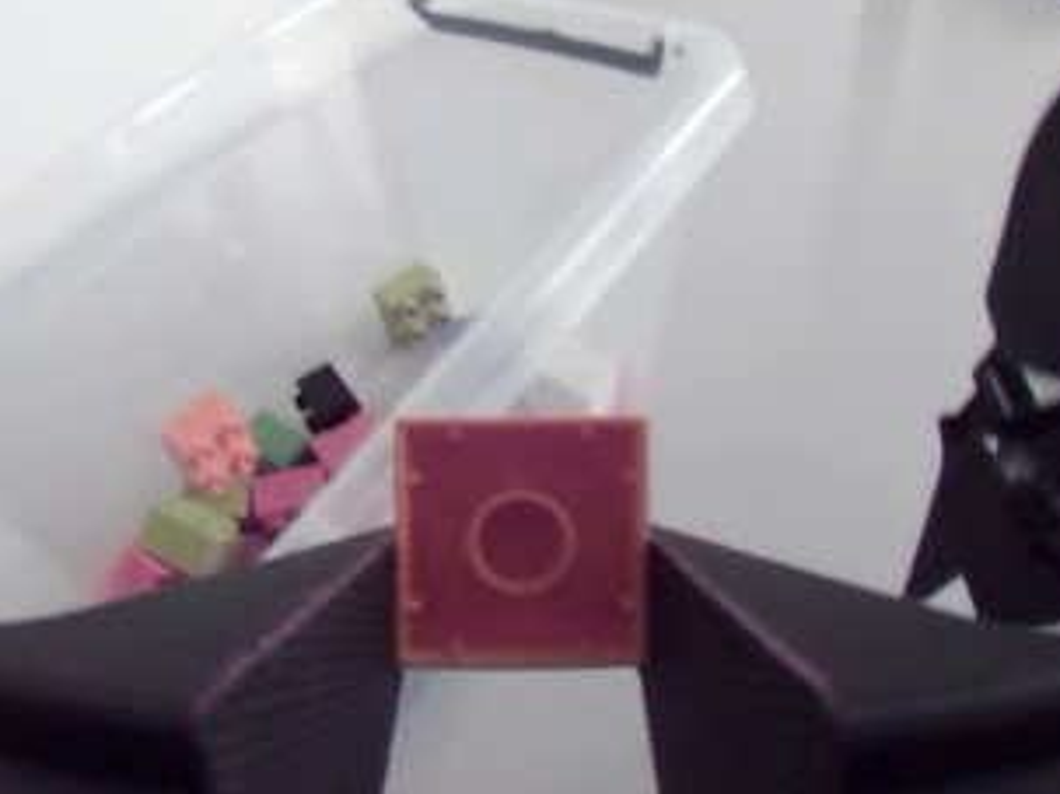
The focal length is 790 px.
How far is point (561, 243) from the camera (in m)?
0.19
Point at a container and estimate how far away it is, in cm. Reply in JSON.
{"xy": [701, 96], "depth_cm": 22.6}
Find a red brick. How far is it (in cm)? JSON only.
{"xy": [523, 540], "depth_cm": 9.7}
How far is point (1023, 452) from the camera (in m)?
0.20
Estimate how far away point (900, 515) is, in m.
0.32
